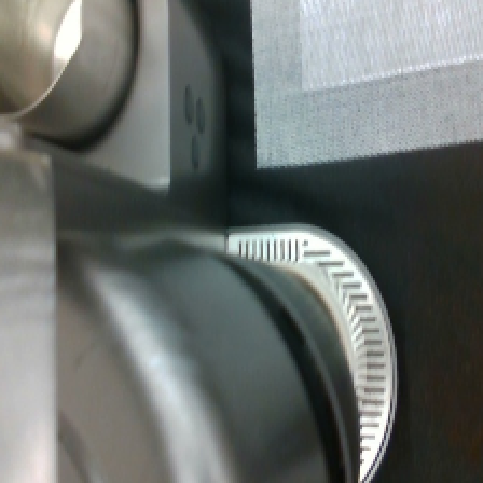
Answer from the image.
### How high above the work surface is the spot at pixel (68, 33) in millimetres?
About 85 mm.

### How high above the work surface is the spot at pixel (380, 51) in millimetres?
About 0 mm.

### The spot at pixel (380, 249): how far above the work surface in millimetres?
About 0 mm.

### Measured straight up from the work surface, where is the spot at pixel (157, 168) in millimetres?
About 133 mm.

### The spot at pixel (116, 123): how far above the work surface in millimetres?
About 132 mm.

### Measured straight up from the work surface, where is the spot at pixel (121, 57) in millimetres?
About 138 mm.

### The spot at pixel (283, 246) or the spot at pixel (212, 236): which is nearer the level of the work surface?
The spot at pixel (283, 246).

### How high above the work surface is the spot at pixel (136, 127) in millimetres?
About 132 mm.

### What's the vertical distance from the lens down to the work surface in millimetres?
About 425 mm.

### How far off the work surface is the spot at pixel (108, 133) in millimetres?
About 132 mm.

